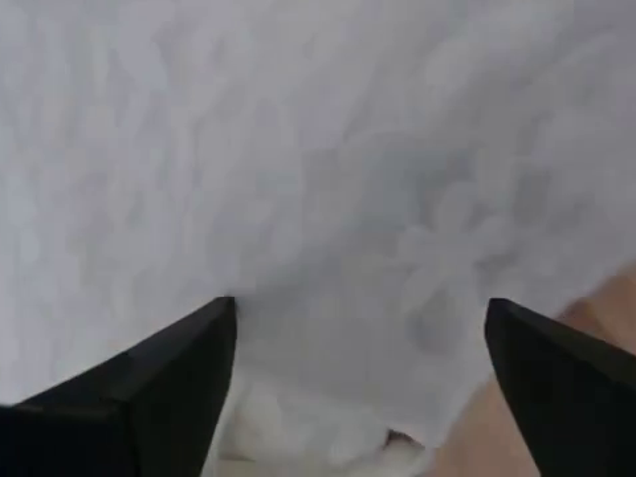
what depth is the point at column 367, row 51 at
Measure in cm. around 13.0 cm
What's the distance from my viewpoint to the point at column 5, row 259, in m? around 0.183 m
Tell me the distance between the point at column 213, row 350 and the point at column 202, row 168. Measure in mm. around 80 mm
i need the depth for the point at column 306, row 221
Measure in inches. around 5.5 in
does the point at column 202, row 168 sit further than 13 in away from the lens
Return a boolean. false
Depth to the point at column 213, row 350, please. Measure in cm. around 8.8 cm
